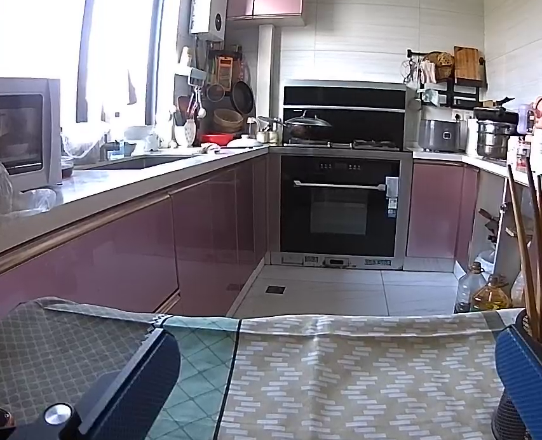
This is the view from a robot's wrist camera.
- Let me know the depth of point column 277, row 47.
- It's about 2.79 meters away.
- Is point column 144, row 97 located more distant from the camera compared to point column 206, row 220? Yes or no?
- yes
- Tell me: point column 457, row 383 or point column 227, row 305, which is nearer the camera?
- Going with point column 457, row 383.
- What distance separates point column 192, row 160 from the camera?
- It's about 1.43 meters away.
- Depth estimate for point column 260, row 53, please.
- Depth: 2.78 meters.
